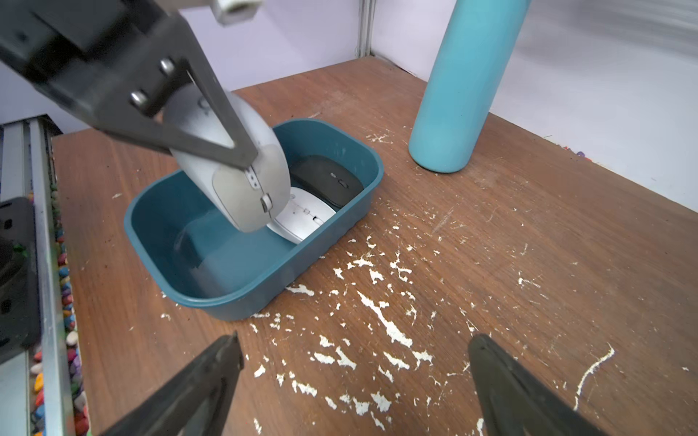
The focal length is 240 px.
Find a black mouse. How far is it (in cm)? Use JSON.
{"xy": [323, 177], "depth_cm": 31.7}
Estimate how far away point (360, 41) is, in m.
0.684
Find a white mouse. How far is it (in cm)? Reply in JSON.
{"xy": [306, 212], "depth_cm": 27.0}
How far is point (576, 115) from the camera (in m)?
0.439
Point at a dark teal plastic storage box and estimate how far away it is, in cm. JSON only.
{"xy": [221, 270], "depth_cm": 25.4}
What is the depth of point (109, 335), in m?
0.215
